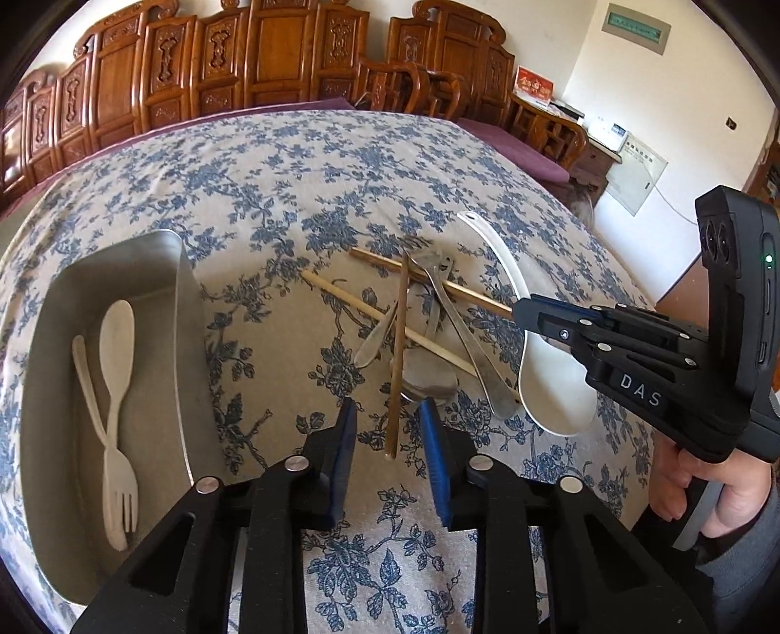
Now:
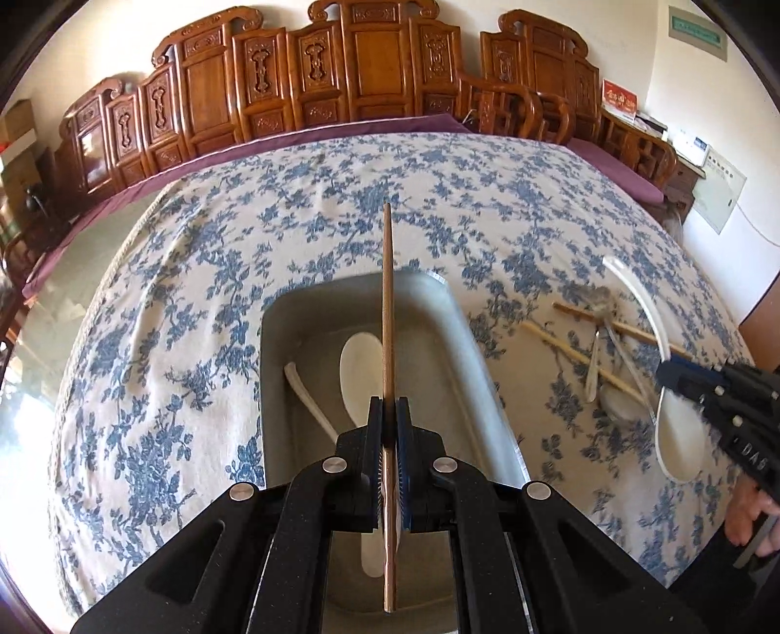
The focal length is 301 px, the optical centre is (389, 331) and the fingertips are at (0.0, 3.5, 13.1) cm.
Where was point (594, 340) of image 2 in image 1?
[402, 297]
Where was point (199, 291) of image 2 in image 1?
[46, 280]
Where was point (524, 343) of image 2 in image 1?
[298, 303]
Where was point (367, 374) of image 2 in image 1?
[124, 342]
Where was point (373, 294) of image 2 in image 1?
[135, 261]
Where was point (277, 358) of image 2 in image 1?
[63, 330]
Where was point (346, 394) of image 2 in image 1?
[104, 363]
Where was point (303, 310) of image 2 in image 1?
[89, 285]
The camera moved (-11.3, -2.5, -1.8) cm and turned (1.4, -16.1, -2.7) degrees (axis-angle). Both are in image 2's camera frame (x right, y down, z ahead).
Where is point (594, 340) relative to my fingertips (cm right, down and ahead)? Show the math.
In image 1: (402, 297)
Lens distortion: too large to triangulate
Depth ≈ 22.5 cm
Right of the camera ≈ 18.5 cm
Down from the camera ≈ 0.8 cm
From the fingertips = (right, down, depth) − fingertips = (18.5, 0.8, 22.5) − (0.0, 3.5, 13.1) = (18.5, -2.7, 9.4) cm
Is that point where the fingertips would close? no
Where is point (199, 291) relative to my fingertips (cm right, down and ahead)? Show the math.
In image 1: (46, 280)
Lens distortion: too large to triangulate
Depth ≈ 26.5 cm
Right of the camera ≈ -19.8 cm
Down from the camera ≈ -4.2 cm
From the fingertips = (right, down, depth) − fingertips = (-19.8, -4.2, 26.5) − (0.0, 3.5, 13.1) = (-19.8, -7.7, 13.4) cm
Is that point where the fingertips would close? no
